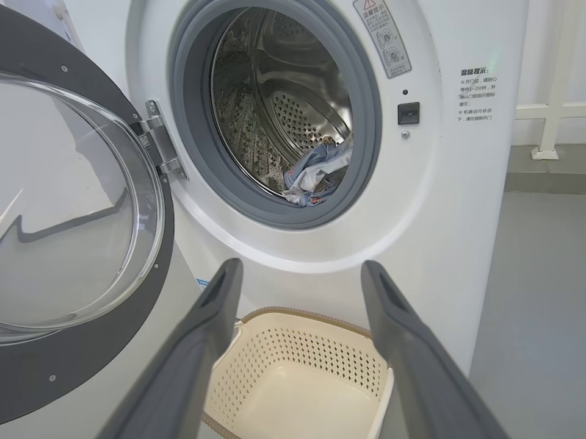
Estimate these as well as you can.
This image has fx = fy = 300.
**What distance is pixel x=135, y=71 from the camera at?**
around 44.5 cm

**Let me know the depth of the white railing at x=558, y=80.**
around 78.0 cm

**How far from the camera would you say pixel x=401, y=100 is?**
around 30.9 cm

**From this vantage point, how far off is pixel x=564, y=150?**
around 90.7 cm

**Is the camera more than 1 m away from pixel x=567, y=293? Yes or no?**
no

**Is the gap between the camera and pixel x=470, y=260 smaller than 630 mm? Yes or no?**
yes

